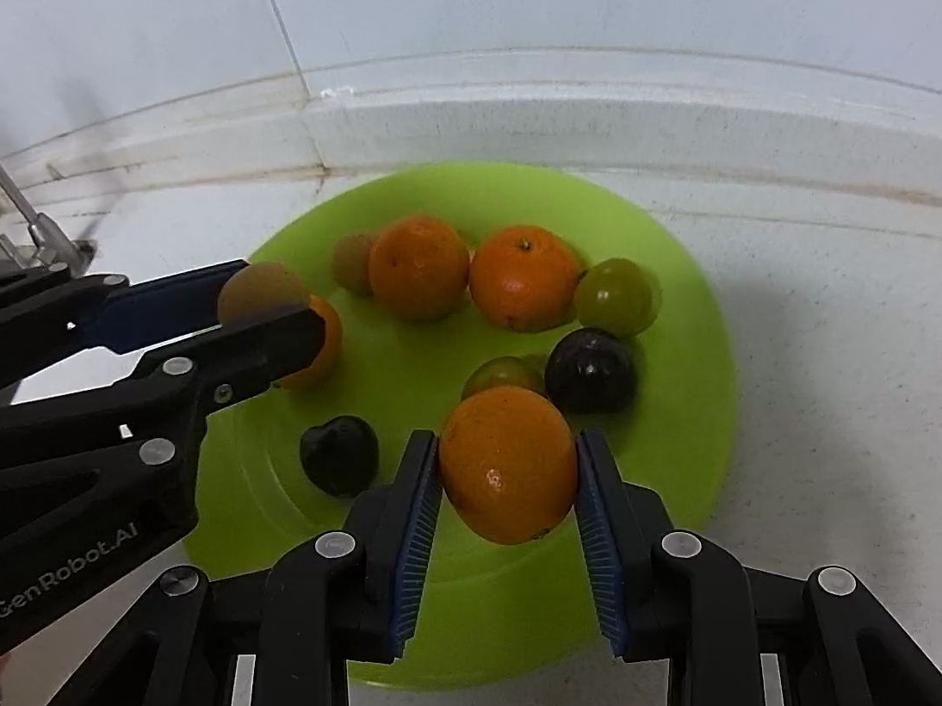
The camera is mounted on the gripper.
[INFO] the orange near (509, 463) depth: 10 centimeters.
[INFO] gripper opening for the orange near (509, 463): 3 centimeters.
